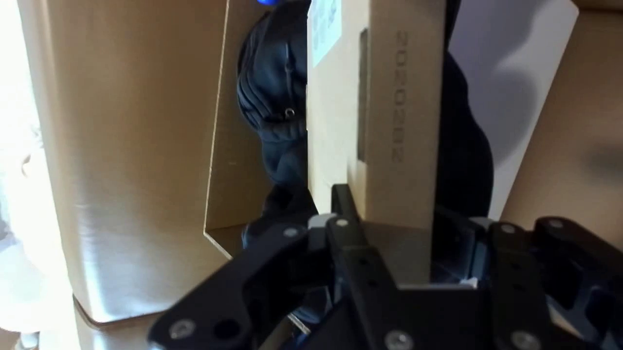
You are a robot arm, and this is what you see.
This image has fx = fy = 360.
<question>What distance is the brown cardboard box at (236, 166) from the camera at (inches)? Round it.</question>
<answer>21</answer>
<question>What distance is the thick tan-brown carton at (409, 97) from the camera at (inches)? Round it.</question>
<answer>5</answer>
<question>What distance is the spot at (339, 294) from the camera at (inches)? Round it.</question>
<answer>4</answer>
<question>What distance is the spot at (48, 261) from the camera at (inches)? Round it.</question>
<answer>41</answer>
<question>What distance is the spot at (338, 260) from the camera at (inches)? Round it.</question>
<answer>4</answer>
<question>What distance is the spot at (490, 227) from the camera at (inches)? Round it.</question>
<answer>5</answer>
